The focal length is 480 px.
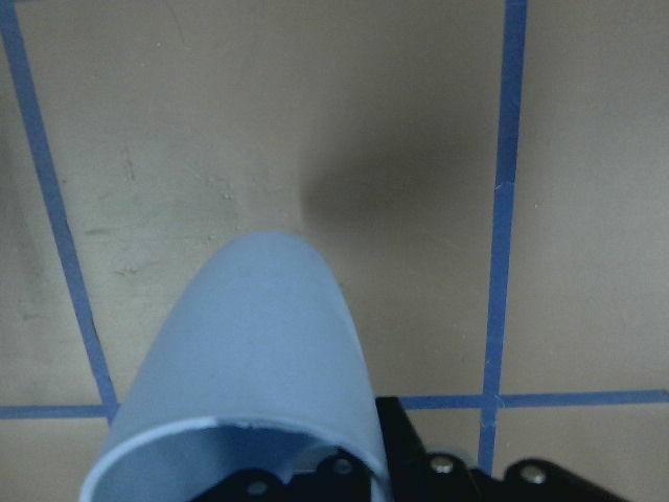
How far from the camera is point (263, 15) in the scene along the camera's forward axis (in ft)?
0.726

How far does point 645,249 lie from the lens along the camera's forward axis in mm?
258

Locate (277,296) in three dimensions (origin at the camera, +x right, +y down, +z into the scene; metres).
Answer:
(-0.020, 0.015, 0.153)

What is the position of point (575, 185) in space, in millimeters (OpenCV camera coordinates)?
(120, -32, 246)

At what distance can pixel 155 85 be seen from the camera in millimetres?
233

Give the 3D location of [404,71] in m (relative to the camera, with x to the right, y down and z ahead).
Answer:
(0.030, -0.083, 0.229)

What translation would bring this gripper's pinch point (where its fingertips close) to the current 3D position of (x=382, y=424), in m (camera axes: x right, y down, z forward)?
(0.001, -0.009, -0.020)

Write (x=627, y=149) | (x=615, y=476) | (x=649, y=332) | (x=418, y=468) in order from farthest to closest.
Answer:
1. (x=615, y=476)
2. (x=649, y=332)
3. (x=627, y=149)
4. (x=418, y=468)

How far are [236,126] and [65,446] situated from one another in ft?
0.798

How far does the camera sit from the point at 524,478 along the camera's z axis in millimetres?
105

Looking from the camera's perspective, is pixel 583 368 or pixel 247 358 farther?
pixel 583 368

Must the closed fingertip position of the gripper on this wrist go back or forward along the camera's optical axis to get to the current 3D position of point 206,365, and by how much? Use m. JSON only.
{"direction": "back", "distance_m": 0.036}

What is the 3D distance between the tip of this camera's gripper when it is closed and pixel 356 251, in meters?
0.118

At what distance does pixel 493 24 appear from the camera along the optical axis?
0.221m

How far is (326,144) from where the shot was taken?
24.2 centimetres

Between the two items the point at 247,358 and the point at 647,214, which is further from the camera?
the point at 647,214

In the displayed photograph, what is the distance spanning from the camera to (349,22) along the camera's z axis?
0.727 feet

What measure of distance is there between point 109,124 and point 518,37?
7.94 inches

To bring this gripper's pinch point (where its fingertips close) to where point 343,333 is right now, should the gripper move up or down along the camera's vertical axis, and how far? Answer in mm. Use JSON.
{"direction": "up", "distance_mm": 32}

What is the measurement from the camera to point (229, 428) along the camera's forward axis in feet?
0.585

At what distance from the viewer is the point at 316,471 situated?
4.48 inches

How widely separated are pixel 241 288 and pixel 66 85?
159 millimetres

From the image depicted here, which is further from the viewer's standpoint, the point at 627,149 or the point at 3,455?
the point at 3,455

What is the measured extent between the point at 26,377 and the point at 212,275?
0.211 metres

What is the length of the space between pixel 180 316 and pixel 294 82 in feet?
0.433

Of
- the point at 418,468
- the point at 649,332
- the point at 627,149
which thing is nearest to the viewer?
the point at 418,468

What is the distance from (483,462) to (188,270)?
222 mm
